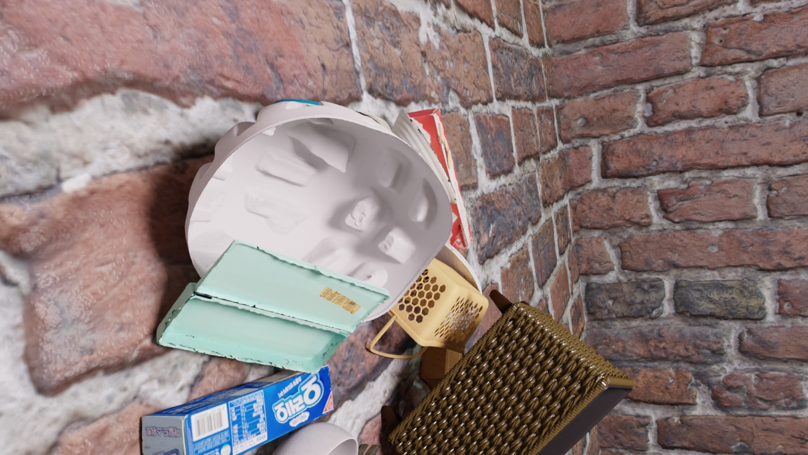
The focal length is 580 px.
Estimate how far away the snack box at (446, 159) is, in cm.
107.8
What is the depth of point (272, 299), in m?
0.54
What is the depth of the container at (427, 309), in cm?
92.7
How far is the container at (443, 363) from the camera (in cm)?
105.6
